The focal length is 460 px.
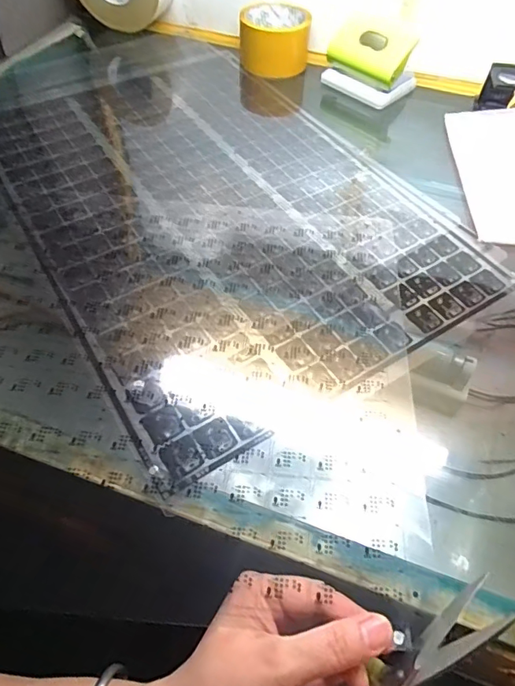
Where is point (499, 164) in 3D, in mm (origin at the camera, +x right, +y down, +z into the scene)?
(282, -207, 537)

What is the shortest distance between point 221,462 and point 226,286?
15.5 cm

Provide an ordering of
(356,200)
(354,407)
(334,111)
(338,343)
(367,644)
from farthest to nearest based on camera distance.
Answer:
(334,111), (356,200), (338,343), (354,407), (367,644)

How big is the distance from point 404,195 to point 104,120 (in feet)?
1.17

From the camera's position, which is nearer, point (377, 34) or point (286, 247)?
point (286, 247)

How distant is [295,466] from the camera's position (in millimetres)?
304

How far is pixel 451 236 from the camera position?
1.452 ft

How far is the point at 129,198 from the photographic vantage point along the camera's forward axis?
46.8cm

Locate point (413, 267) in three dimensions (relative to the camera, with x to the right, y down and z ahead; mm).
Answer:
(141, -69, 419)

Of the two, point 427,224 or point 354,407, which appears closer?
point 354,407

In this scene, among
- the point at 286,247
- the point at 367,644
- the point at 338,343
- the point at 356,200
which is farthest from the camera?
the point at 356,200

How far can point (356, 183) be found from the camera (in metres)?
0.49

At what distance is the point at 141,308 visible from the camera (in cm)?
38.0

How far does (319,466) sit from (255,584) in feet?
0.27

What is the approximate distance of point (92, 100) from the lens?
1.880ft

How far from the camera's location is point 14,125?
0.55m

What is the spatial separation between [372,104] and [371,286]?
1.045ft

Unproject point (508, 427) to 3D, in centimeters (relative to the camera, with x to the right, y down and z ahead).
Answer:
(28.6, 9.6, 52.4)

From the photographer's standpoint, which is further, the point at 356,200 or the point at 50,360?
the point at 356,200

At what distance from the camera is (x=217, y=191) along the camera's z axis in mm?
475

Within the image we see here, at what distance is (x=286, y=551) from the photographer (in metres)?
0.27

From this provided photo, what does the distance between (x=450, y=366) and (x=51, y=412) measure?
0.39 metres

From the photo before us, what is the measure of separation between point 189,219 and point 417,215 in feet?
0.74
